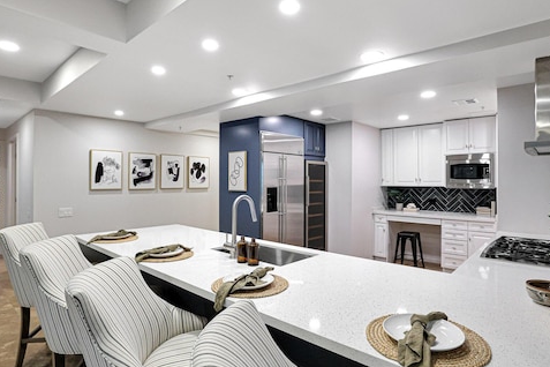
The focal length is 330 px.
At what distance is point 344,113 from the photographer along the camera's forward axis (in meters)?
4.50

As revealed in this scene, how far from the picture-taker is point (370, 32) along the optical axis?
2.08 meters

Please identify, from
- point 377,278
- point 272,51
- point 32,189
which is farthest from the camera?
point 32,189

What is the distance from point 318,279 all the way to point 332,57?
1.71 metres

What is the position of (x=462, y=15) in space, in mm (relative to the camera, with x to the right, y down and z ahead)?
(1069, -953, 1815)

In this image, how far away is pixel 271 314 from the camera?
1.25m

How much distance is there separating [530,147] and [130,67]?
2.98m

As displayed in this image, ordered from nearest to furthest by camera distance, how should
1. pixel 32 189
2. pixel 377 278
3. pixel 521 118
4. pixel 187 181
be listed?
pixel 377 278
pixel 521 118
pixel 32 189
pixel 187 181

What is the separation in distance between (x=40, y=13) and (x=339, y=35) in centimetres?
174

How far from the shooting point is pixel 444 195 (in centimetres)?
536

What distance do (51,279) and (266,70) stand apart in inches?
84.5

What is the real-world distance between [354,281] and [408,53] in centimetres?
175

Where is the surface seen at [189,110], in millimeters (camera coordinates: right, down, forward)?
(-1147, -998, 4542)

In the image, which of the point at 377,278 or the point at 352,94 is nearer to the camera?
the point at 377,278

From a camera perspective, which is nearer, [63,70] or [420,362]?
[420,362]

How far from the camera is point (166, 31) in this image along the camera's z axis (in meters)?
2.11

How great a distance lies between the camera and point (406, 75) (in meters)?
2.61

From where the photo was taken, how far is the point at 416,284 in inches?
61.7

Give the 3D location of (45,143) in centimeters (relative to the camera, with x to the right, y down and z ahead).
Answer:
(-304, -53, 455)

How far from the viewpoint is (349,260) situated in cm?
204

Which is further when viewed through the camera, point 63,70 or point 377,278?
point 63,70

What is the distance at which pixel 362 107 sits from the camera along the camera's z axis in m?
4.16

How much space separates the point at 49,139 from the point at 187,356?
4.33 m
